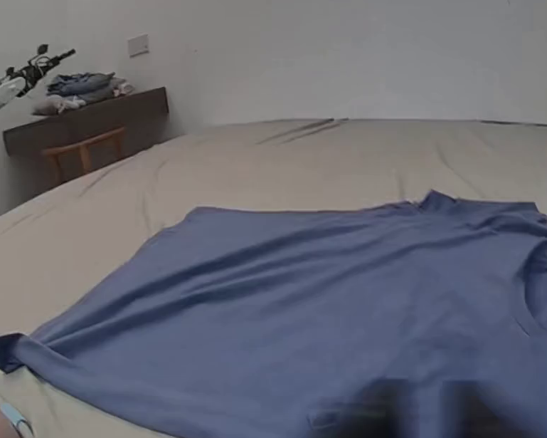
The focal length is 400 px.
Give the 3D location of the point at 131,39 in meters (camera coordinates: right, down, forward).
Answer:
(-0.850, -0.943, 2.085)

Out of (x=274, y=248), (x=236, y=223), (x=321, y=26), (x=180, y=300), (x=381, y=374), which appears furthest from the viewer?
(x=321, y=26)

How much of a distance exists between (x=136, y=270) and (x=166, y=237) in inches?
4.93

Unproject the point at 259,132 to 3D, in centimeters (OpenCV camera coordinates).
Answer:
(-6.1, -32.6, 155.9)

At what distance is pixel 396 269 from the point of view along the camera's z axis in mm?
484

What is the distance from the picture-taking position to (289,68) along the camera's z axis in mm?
1643

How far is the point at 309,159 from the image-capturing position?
3.604ft

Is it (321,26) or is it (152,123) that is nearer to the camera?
(321,26)

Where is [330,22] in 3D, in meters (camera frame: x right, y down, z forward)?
(0.178, -0.768, 1.472)

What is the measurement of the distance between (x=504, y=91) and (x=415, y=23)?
416 mm

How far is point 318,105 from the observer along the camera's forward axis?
1634 millimetres

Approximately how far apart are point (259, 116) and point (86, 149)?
80.5cm

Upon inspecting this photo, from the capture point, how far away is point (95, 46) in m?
2.27

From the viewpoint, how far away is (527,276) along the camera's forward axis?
1.294 feet

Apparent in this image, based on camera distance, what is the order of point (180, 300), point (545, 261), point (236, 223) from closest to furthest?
1. point (545, 261)
2. point (180, 300)
3. point (236, 223)

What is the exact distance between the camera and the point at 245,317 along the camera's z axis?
0.47 meters

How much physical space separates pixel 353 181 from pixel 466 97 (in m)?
0.76

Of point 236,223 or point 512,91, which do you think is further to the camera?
point 512,91

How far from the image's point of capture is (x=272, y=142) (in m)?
1.38

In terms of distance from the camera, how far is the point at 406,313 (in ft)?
1.31

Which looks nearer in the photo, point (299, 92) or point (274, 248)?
point (274, 248)

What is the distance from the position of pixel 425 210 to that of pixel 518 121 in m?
0.92

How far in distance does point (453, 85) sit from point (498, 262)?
109.2 centimetres
